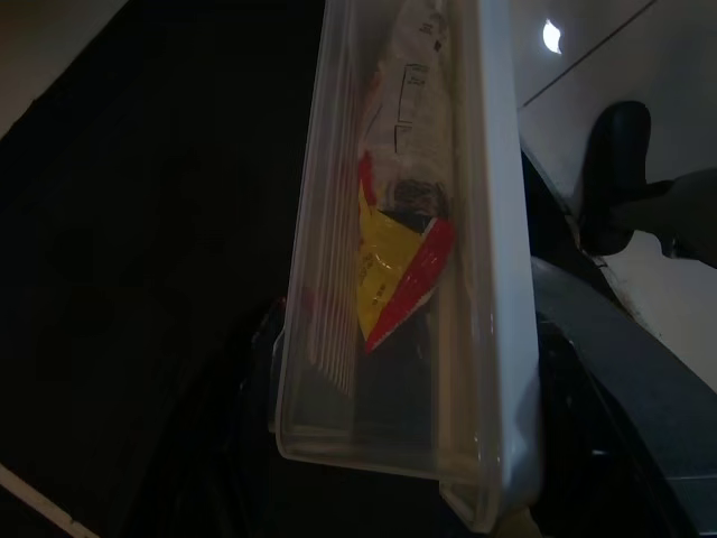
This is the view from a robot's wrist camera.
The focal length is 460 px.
Depth comparison between the spot at (561, 140) and the spot at (491, 294): which is farther? -> the spot at (561, 140)
How do the spot at (621, 116) and the spot at (495, 420) compare, which is closer to the camera? -> the spot at (495, 420)
What is the distance between the camera and the spot at (400, 291)? (in cm) -> approximately 13.3 cm
